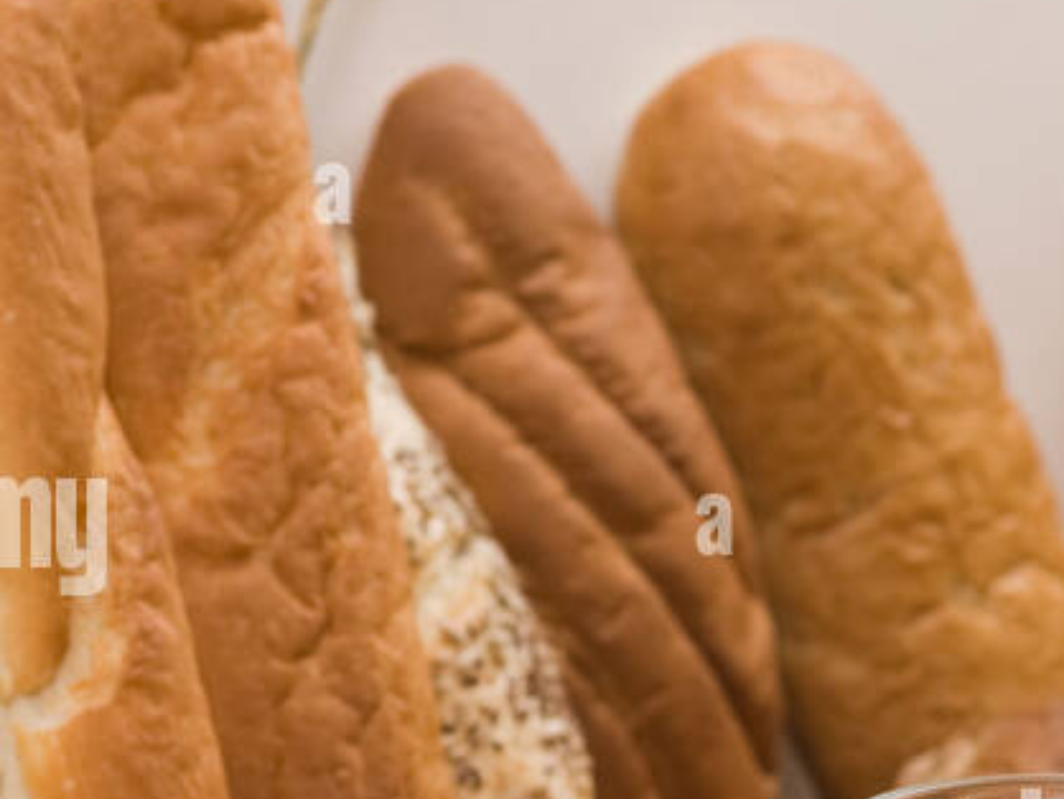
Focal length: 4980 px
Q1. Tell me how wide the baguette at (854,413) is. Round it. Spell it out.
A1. eight centimetres

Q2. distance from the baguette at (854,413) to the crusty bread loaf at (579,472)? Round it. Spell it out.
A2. eleven centimetres

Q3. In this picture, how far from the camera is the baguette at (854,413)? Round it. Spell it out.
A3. one hundred forty-eight centimetres

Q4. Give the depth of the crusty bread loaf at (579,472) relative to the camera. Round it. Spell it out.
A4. one hundred forty centimetres

